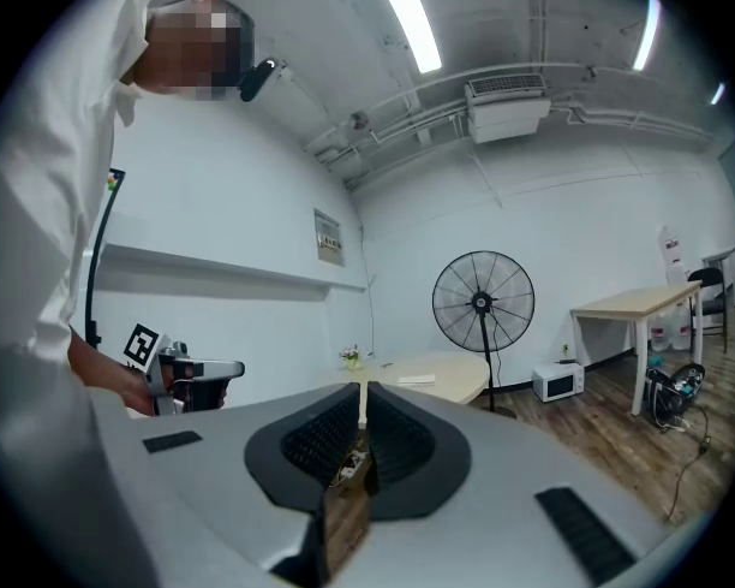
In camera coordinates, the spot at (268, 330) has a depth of 118.8 cm.
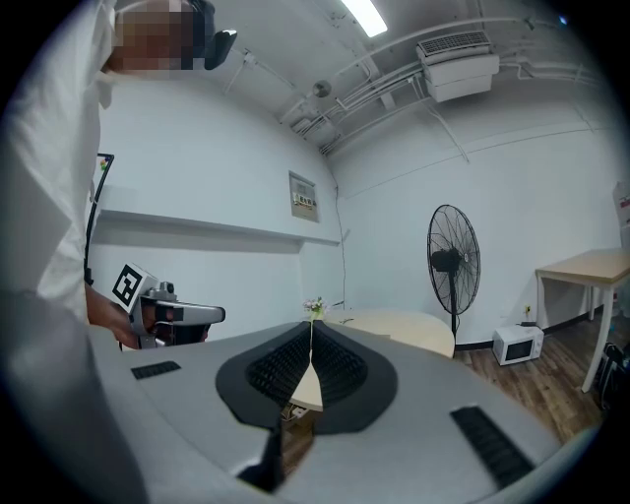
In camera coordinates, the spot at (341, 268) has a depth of 210.4 cm.
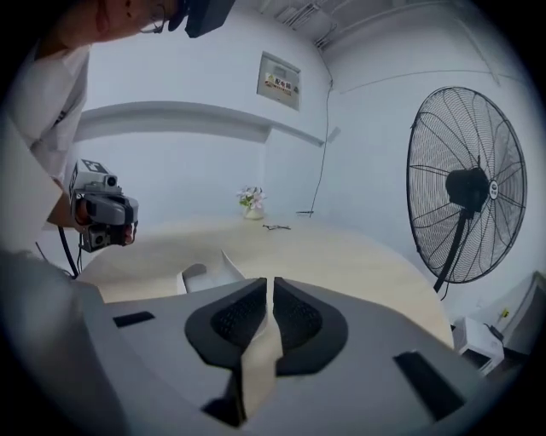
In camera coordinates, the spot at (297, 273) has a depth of 27.6 cm.
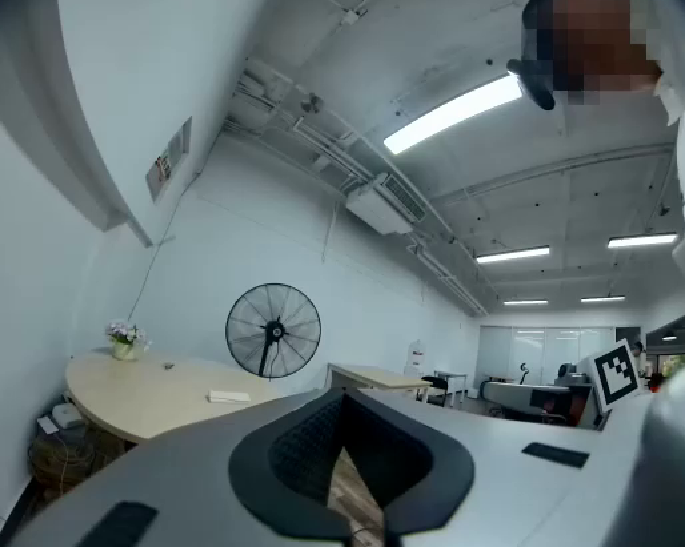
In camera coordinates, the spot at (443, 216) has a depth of 364.6 cm.
